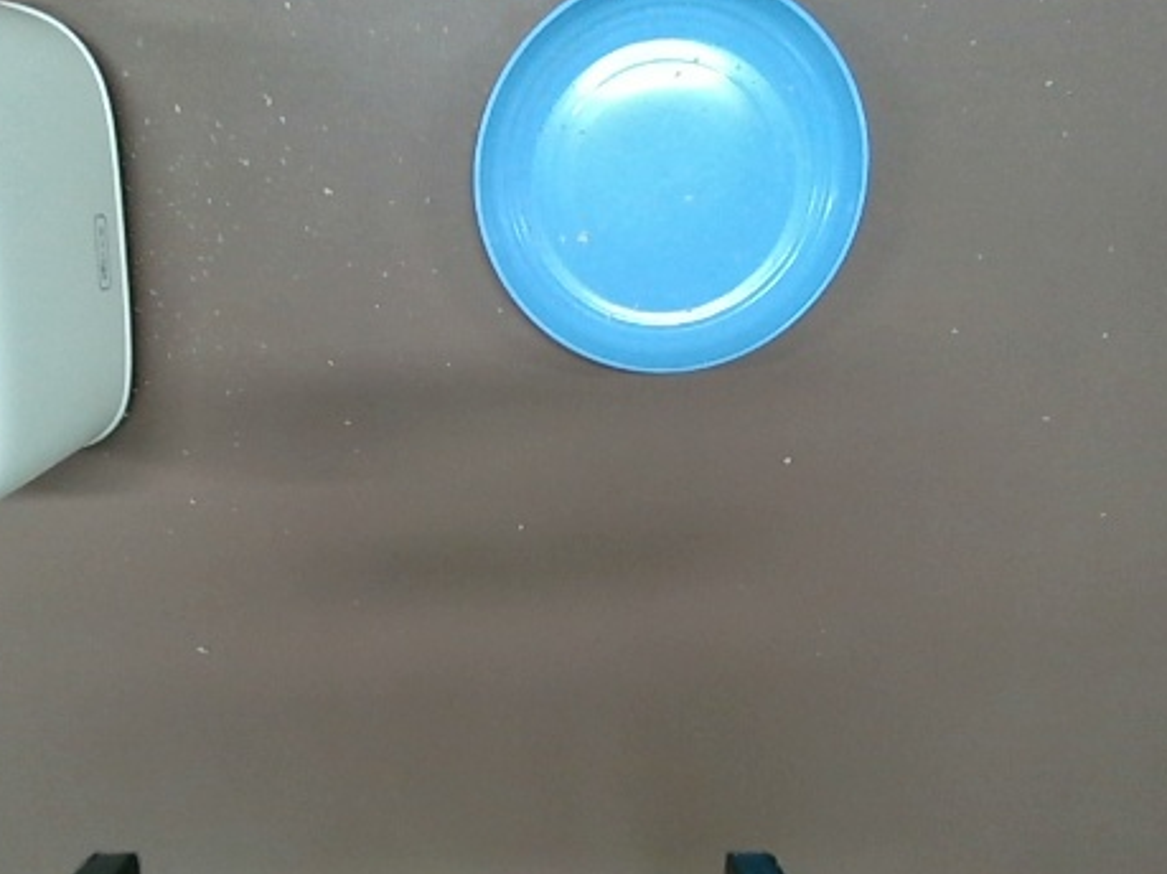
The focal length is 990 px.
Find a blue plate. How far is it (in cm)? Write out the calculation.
Location: (675, 153)
Edges: (476, 168), (868, 168)
Span in pixels = 868 - 476 = 392 px
Physical span ≈ 19.8 cm
Distance from the camera = focal length * physical span / span in pixels = 990 * 19.8 / 392 = 50.0 cm
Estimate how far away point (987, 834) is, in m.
0.659
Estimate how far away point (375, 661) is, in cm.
62.8
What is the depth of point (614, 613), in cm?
61.1
